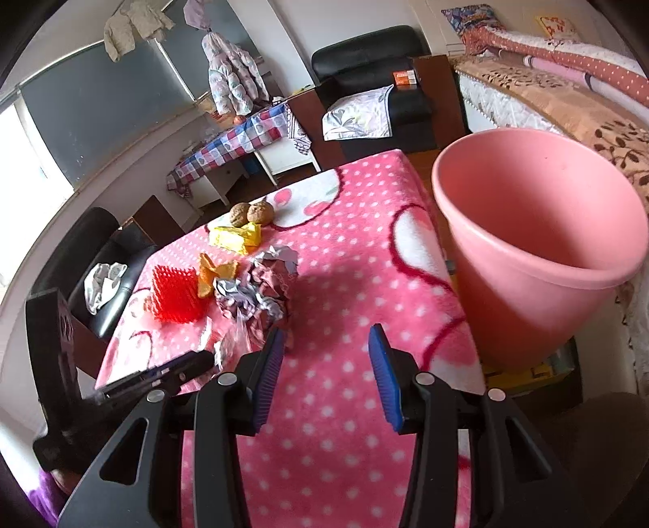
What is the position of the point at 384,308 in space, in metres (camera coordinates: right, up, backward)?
(0.042, -0.029, -0.171)

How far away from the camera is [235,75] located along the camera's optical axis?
1306mm

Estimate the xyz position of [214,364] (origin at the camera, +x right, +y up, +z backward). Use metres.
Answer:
(-0.093, -0.081, -0.185)

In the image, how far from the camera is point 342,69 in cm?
134.8

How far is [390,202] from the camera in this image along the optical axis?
0.771 ft

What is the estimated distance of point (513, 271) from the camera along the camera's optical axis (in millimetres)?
123

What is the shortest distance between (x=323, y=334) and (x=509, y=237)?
0.956 ft

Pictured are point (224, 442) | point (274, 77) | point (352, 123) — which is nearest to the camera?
point (224, 442)

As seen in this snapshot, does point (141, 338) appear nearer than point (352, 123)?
Yes

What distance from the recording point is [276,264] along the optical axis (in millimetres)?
187

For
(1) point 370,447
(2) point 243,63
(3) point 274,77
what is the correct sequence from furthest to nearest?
(3) point 274,77, (2) point 243,63, (1) point 370,447

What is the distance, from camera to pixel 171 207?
5.973ft

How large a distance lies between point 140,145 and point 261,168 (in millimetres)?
1161

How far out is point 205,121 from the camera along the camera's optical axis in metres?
2.052

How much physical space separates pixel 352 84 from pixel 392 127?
547mm

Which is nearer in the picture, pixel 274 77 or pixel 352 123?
pixel 352 123

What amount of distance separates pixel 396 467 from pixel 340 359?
0.268 feet

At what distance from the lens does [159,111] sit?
1.590 m

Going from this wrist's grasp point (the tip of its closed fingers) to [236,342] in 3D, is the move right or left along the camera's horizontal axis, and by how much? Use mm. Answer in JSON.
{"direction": "left", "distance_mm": 67}

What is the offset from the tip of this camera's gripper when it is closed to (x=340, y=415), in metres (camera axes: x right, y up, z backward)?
(0.008, -0.054, -0.004)

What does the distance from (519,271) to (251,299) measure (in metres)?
0.189

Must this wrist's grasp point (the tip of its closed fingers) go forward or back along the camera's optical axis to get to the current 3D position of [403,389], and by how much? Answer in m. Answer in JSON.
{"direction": "back", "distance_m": 0.056}

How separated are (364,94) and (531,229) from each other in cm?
138.7

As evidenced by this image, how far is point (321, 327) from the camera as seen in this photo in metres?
0.186

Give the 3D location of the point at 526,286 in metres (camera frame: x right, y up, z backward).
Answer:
(0.129, -0.012, -0.122)

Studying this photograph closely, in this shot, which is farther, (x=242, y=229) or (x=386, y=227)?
(x=242, y=229)

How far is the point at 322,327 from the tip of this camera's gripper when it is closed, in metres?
0.057
